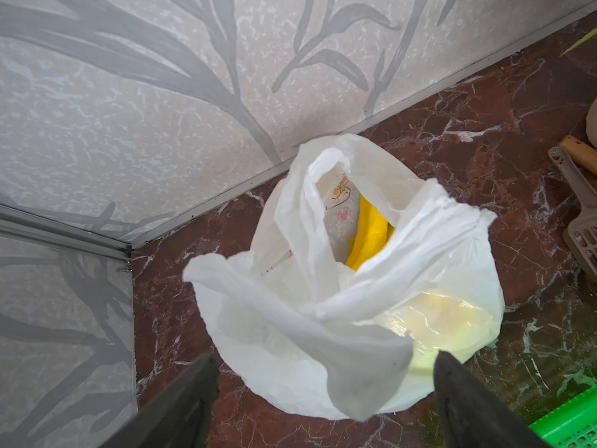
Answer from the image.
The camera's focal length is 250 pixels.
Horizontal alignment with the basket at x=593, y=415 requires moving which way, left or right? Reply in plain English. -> With respect to the fingers, the basket at x=593, y=415 is located on the right.
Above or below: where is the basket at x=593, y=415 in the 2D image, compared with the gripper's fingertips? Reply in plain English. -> In the 2D image, the basket at x=593, y=415 is below the gripper's fingertips.
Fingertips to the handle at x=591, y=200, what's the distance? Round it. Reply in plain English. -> Measured from the fingertips, the handle at x=591, y=200 is 43 cm away.
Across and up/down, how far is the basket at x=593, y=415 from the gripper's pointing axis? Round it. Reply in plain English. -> The in-plane displacement from the gripper axis to the basket at x=593, y=415 amounts to 23 cm right and 14 cm down.
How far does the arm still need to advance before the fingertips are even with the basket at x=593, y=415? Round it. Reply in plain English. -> Along the tool axis, the basket at x=593, y=415 sits beyond the tool tip by 6 cm.
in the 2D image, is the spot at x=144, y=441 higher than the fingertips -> No.
